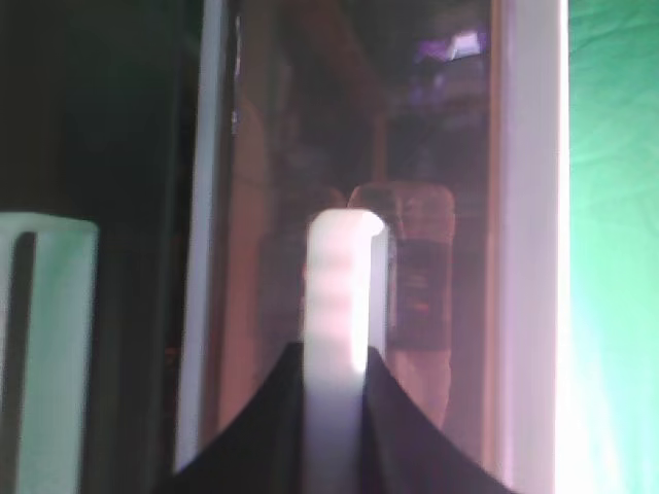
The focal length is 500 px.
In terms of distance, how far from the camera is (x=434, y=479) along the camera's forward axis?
0.066m

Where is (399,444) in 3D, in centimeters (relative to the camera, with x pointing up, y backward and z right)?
(-3.2, -7.5, 1.0)

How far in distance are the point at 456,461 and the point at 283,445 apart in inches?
0.98

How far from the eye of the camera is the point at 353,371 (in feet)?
0.314

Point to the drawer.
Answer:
(412, 206)

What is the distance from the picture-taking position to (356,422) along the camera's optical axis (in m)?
0.092

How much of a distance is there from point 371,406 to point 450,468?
0.020 metres

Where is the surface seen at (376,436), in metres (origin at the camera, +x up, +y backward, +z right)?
(-0.032, -0.078, 0.007)

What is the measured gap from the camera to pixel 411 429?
7.9cm

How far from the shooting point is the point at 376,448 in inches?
2.99

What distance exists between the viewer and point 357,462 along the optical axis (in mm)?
94

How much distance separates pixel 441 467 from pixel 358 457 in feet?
0.087

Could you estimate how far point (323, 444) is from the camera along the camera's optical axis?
0.308ft

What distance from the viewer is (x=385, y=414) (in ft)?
0.275
